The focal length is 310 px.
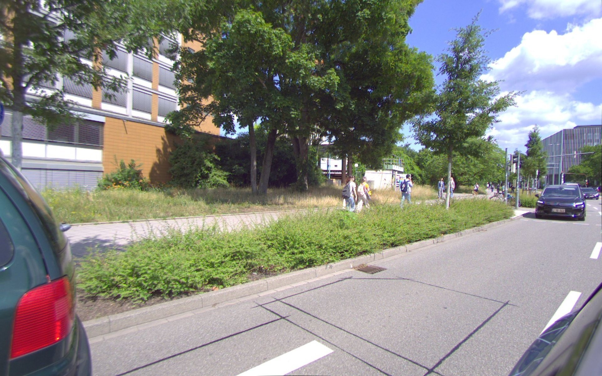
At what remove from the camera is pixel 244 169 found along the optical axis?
25494mm

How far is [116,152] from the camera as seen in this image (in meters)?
19.7

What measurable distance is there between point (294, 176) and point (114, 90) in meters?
22.1

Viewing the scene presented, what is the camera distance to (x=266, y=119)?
1299 cm

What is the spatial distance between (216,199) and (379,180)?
18150 millimetres

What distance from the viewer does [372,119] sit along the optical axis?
52.8 ft

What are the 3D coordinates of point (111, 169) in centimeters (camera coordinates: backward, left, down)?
(-1941, 1157, -91)

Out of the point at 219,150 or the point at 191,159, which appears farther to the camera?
the point at 219,150

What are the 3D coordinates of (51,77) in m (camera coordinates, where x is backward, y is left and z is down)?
(-4.02, 3.17, -1.33)

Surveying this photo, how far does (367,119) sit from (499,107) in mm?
6026

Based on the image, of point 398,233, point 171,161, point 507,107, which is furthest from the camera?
point 171,161

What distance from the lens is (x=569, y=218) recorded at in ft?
47.7

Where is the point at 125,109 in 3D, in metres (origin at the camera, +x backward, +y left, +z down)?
(-33.90, 18.62, -7.82)

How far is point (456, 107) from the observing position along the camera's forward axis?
1049cm

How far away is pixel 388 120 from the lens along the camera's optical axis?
738 inches

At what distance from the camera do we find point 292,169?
27.0 m

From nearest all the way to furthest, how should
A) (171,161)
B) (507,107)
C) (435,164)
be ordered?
(507,107), (171,161), (435,164)

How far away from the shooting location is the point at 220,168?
24.8 meters

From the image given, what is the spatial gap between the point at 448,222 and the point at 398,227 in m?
2.32

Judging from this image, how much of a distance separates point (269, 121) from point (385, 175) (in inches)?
661

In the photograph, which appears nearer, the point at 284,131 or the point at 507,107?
the point at 507,107

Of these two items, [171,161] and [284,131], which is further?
[171,161]

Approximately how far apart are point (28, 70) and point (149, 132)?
20.2 m
